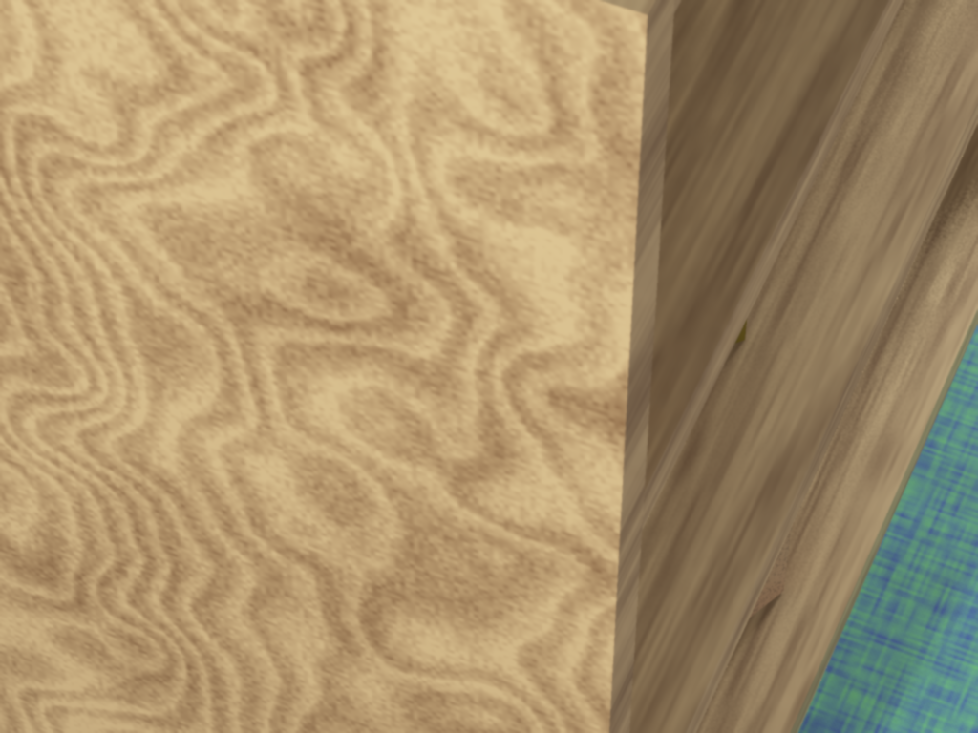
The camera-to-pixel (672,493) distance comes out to 99.2 cm.
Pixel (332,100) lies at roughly 69.8 cm from the camera.
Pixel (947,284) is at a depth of 126.0 cm.
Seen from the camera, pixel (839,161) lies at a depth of 107.2 cm.
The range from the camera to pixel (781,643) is 116.3 cm.
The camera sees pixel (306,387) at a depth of 77.8 cm.
